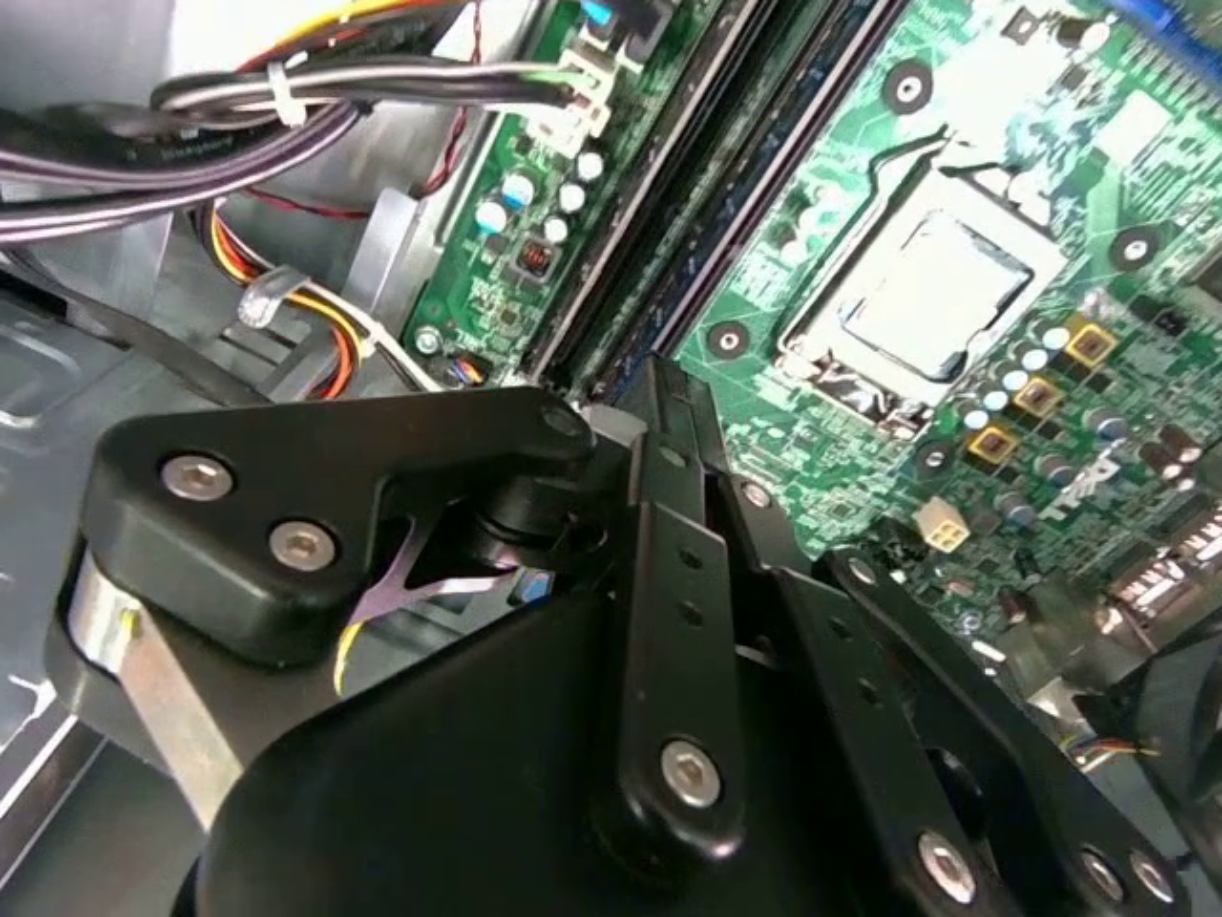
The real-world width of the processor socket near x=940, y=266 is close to 7 centimeters.
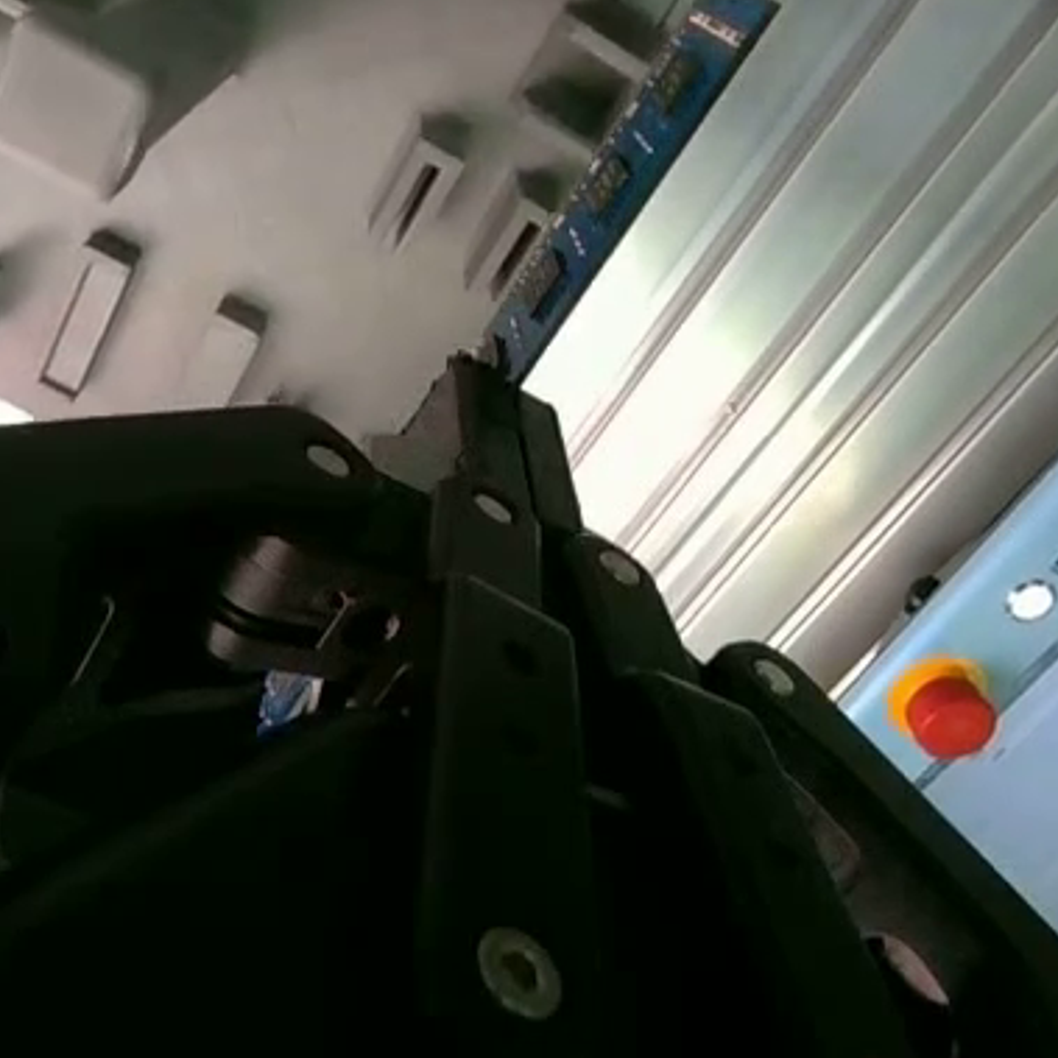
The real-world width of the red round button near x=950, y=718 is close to 3 centimeters.
